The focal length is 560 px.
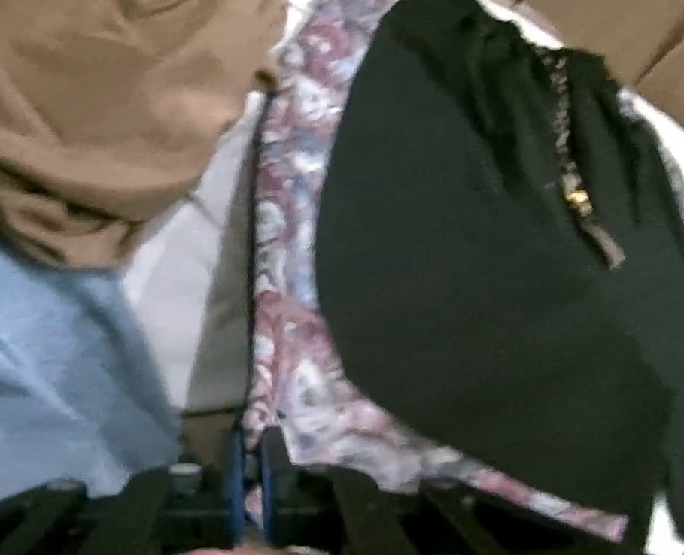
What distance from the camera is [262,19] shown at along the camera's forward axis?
0.997 feet

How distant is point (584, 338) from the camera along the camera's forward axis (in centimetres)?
38.1

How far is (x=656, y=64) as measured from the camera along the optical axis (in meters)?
0.65

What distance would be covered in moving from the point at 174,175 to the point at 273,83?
109 millimetres

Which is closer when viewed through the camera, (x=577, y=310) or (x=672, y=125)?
(x=577, y=310)

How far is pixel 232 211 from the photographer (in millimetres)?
314

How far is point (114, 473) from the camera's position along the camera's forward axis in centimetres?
21.5

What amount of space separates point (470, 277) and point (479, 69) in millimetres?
200

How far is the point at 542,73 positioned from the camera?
0.49m

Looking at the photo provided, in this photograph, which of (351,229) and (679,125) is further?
(679,125)

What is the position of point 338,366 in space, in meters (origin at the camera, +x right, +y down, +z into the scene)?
(-0.002, 0.046, 0.287)

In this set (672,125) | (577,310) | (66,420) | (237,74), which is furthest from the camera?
(672,125)

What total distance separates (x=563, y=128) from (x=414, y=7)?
0.560ft

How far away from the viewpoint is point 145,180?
0.23 meters

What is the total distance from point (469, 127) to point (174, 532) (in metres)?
0.39

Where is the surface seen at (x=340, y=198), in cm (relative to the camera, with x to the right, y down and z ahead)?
(0.0, -4.8, 33.8)

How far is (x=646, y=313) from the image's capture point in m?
0.43

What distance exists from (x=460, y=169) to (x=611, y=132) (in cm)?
22.2

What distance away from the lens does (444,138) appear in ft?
1.31

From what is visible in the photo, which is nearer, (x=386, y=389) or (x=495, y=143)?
(x=386, y=389)

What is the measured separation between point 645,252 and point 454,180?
0.21 meters

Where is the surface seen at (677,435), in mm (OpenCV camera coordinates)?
(293, 127, 400)

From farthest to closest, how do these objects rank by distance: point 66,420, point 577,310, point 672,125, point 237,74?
1. point 672,125
2. point 577,310
3. point 237,74
4. point 66,420
